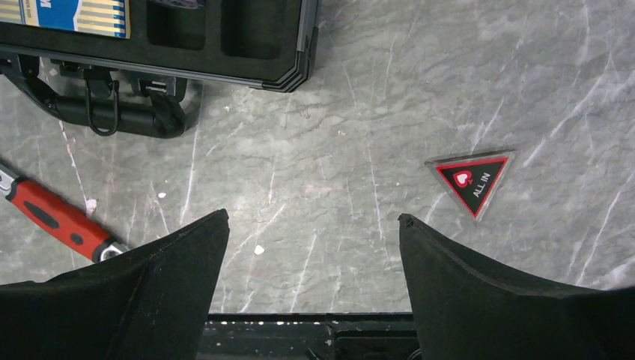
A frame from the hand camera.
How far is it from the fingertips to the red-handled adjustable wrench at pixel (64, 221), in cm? 29.7 cm
